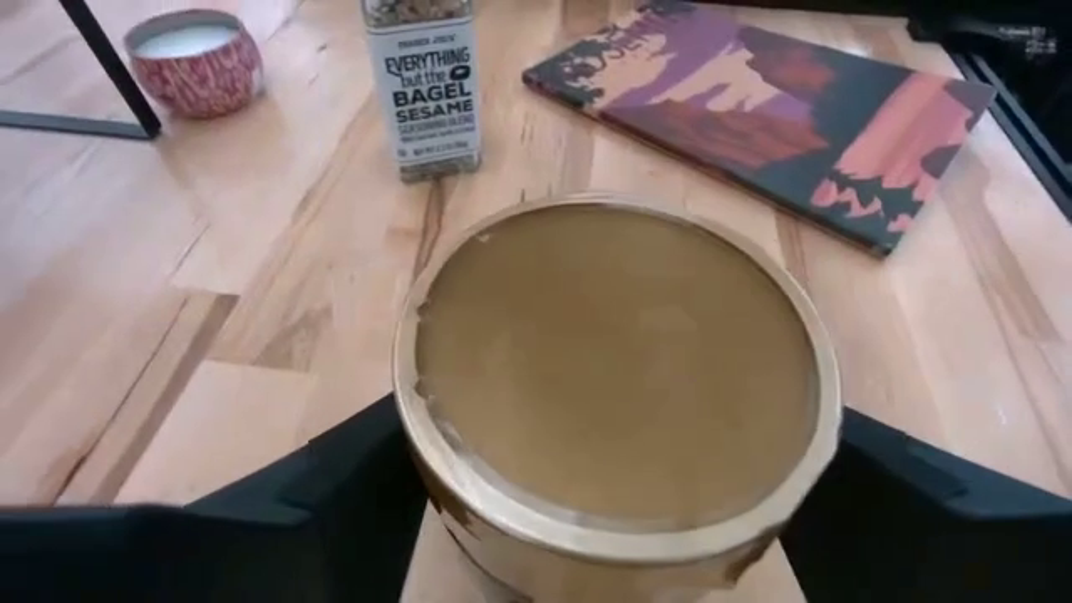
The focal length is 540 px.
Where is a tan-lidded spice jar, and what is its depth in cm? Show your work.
Position in the image: (422, 36)
Opposite edges: (379, 91), (476, 83)
Apparent size = sqrt((476 - 379)**2 + (91 - 83)**2) = 97 px
Physical size ~ 4.1 cm
Distance from the camera = focal length * physical size / apparent size = 540 * 4.1 / 97 = 22.8 cm
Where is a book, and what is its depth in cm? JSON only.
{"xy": [834, 128], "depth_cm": 28.9}
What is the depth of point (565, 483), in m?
0.064
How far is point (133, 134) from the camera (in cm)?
28.3
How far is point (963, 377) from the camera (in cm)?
20.1
